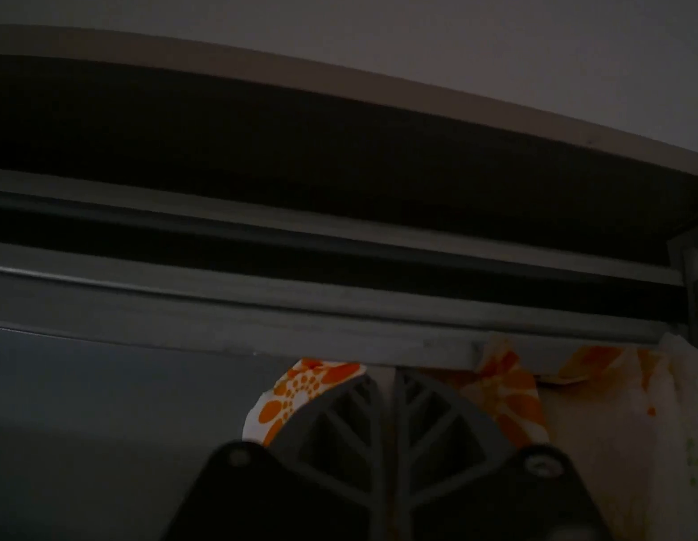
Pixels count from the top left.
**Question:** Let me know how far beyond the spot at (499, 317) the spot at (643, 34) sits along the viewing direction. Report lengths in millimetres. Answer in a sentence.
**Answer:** Measured from the camera, the spot at (643, 34) sits behind the spot at (499, 317) by 115mm.

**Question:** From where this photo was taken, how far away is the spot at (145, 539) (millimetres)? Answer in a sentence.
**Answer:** The spot at (145, 539) has a depth from the camera of 156mm.

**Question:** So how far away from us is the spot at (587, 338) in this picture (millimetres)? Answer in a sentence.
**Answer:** The camera is separated from the spot at (587, 338) by 125mm.

